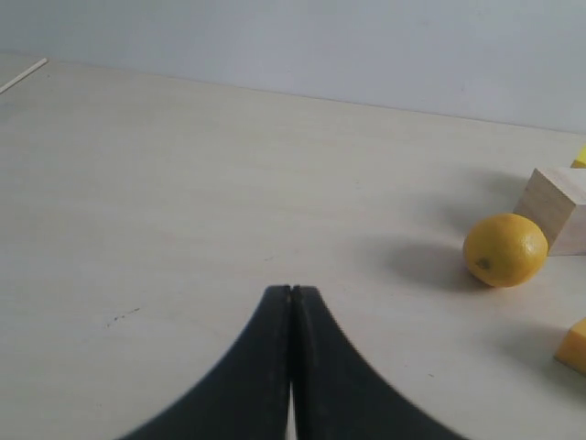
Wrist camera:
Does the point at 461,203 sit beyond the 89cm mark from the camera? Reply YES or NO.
NO
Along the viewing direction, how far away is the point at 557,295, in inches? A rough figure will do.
15in
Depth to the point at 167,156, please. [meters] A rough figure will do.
0.49m
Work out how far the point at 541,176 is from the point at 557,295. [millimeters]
115mm
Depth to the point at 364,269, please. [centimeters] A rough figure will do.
39cm
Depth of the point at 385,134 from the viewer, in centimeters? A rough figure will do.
60cm
